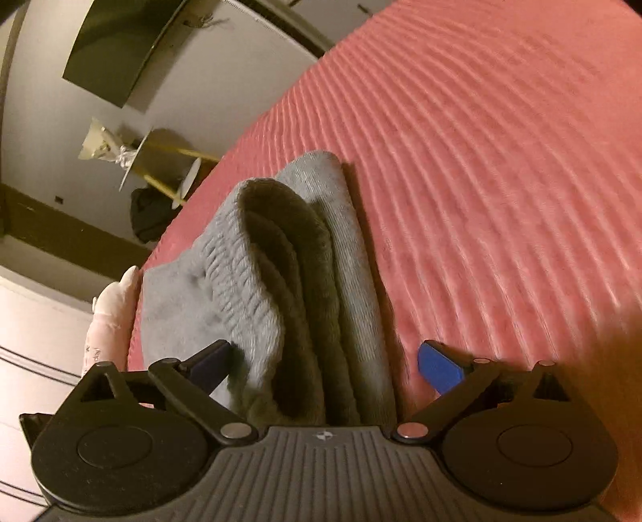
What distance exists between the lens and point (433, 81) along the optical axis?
0.21 meters

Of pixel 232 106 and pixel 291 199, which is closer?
pixel 291 199

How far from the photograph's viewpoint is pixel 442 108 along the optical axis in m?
0.19

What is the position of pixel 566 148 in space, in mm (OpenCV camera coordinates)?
(137, -72, 117)

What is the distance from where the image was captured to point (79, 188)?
2.02 meters

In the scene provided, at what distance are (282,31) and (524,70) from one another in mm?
1514

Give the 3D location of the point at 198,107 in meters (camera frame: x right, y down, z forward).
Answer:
(-0.907, -1.179, 1.736)

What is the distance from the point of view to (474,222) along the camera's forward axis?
0.15 metres

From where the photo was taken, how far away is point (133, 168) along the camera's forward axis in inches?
66.12

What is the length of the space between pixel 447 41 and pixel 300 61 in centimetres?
177.4

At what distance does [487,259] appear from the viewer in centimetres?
14.1

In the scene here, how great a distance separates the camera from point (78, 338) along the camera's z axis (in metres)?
1.61

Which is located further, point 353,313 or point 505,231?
point 353,313

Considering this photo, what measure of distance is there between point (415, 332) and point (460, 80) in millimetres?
200

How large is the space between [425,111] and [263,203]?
5.98 inches

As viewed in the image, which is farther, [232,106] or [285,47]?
[232,106]

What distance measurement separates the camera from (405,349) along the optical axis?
0.503 feet

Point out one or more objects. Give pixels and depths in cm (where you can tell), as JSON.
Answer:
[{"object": "pants", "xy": [305, 281]}, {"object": "gold side table", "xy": [169, 165], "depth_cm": 203.1}, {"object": "bedspread", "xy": [502, 161], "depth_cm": 14.8}]
